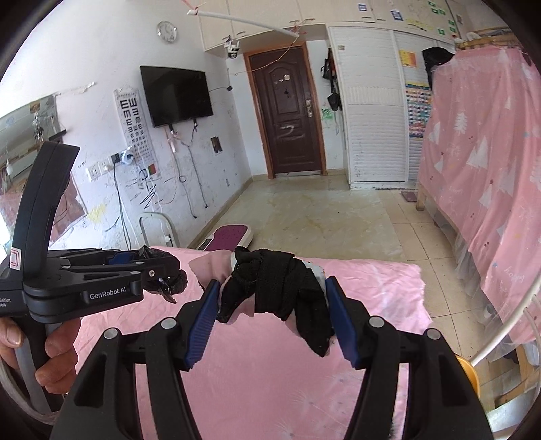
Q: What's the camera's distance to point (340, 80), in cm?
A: 169.0 cm.
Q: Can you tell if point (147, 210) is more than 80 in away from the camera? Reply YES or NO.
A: NO
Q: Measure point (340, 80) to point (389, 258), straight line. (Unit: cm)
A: Straight line: 183.9 cm.
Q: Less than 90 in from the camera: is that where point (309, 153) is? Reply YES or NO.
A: NO
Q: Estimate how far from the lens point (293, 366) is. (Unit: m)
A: Estimated at 0.193 m.
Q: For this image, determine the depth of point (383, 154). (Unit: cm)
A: I'd estimate 203.0 cm.
